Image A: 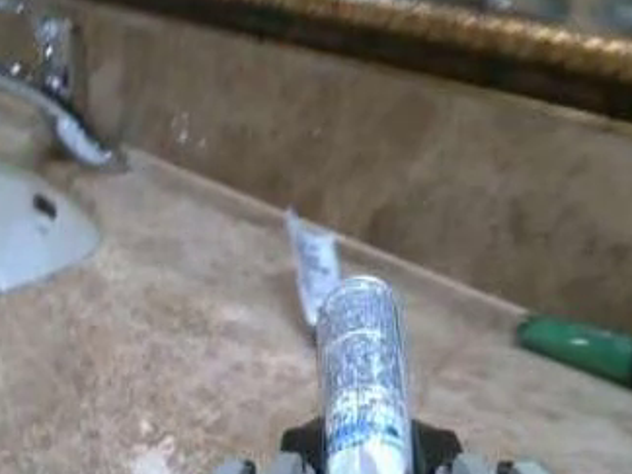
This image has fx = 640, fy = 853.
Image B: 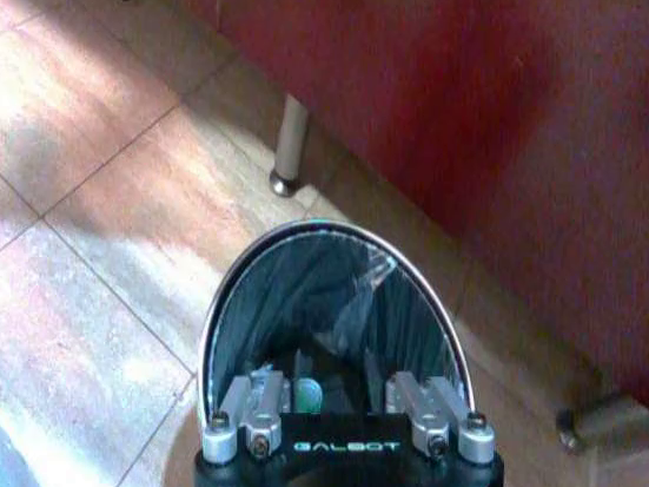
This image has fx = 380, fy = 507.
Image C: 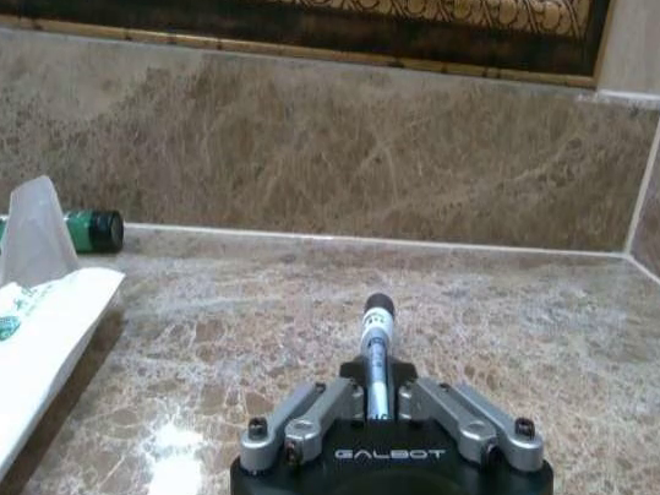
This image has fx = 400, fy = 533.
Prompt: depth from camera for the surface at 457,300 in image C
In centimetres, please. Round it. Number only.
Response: 31

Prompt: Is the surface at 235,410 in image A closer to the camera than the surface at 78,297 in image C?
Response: no

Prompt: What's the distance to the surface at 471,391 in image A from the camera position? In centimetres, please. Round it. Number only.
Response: 41

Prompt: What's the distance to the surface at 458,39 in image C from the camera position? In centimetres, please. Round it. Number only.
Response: 33

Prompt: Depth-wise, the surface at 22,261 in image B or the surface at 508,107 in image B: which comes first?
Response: surface at 508,107 in image B

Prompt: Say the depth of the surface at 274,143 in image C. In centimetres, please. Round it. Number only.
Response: 35

